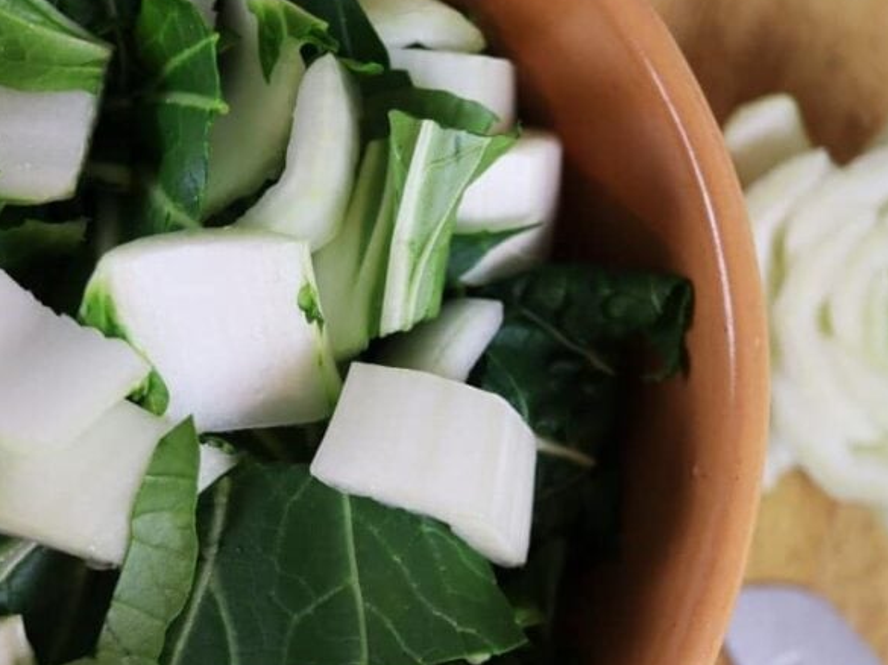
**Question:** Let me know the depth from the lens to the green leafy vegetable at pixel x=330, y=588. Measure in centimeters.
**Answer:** 42.2 centimetres

